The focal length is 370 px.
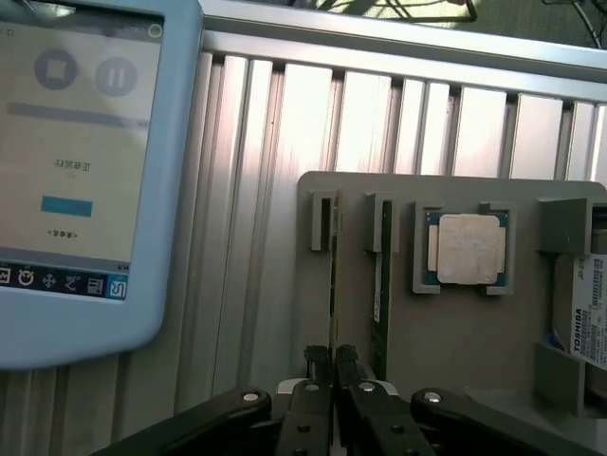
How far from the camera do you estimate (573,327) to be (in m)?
0.222

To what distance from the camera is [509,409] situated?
23.3 centimetres

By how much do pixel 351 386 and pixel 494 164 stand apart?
0.206m

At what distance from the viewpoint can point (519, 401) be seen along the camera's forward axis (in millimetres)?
245

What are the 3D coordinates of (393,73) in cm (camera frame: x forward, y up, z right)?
(25.0, 10.7, 6.1)

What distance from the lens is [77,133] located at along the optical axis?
0.698 feet

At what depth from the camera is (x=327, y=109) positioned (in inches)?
9.79

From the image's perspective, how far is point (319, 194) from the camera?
0.222 m

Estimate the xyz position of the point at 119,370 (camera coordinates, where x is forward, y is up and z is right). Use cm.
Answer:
(24.5, -9.1, -12.1)

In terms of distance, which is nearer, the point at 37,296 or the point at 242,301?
the point at 37,296

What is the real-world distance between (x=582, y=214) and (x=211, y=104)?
0.235 m

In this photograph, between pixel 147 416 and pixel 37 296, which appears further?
pixel 147 416

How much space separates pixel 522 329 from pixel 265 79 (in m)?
0.238

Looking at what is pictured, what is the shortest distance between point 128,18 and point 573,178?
0.303 m

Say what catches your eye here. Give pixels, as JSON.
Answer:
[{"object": "ram", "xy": [332, 275]}]

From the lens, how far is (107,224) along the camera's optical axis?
0.211m

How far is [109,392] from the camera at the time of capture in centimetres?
24.5
